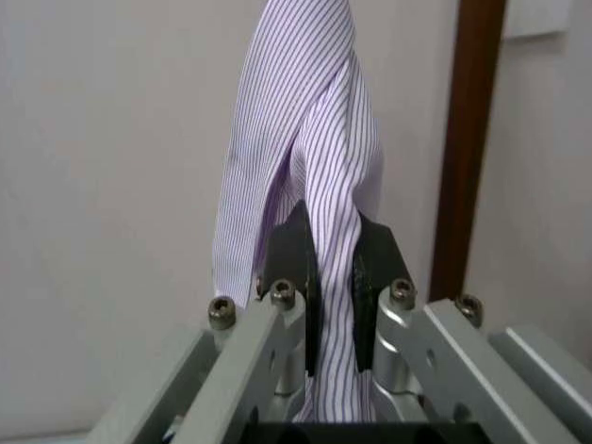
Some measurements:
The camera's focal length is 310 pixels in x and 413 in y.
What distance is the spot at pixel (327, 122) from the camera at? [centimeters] Approx. 12.3 centimeters.
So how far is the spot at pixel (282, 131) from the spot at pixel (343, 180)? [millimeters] Approx. 35 millimeters.
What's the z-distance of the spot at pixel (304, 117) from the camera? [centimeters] Approx. 12.9 centimeters.
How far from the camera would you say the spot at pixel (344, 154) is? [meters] Approx. 0.119 meters.
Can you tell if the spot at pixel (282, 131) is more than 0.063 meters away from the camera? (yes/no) Yes.
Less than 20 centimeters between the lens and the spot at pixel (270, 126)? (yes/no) Yes.
